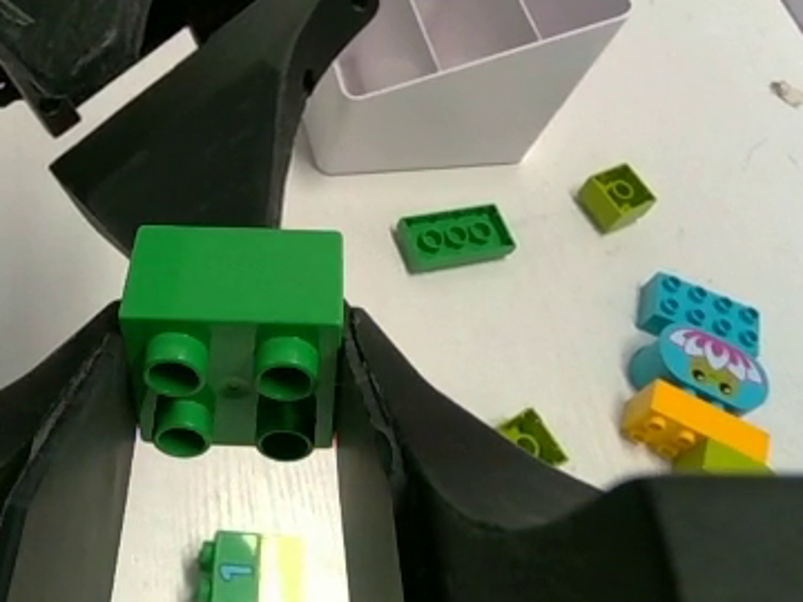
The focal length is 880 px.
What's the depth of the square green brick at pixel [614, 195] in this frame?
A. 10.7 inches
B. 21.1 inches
B
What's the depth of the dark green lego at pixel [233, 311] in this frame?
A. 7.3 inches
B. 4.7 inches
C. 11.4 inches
B
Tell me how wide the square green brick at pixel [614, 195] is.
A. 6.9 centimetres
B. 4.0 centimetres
B
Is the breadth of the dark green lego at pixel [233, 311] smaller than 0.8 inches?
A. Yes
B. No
B
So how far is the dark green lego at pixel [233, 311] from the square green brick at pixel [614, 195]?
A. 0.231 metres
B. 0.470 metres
B
